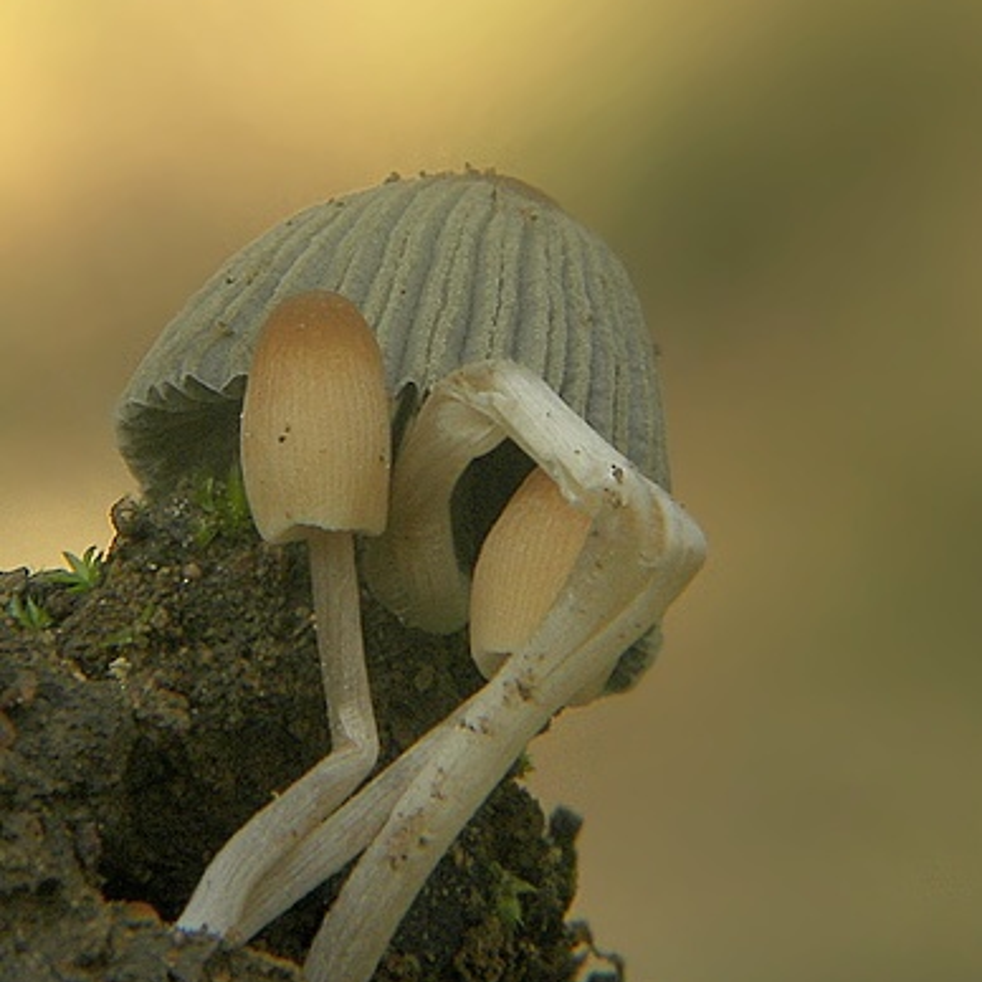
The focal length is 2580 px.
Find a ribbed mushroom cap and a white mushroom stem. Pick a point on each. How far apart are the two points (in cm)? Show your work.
Ribbed mushroom cap: pixel (416, 315), depth ~ 7.6 cm
White mushroom stem: pixel (522, 687), depth ~ 6.7 cm
Difference across the image ~ 1.1 cm
Depth difference = 7.6 - 6.7 = 0.9 cm
Total distance = sqrt(difference across the image**2 + depth difference**2) = sqrt(1.1**2 + 0.9**2) = 1.4 cm
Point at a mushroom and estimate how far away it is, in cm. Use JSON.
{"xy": [461, 461], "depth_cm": 7.1}
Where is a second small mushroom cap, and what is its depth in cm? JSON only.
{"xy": [315, 421], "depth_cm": 6.8}
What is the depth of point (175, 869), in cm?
7.4
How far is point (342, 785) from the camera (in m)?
0.070
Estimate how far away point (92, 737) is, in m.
0.066
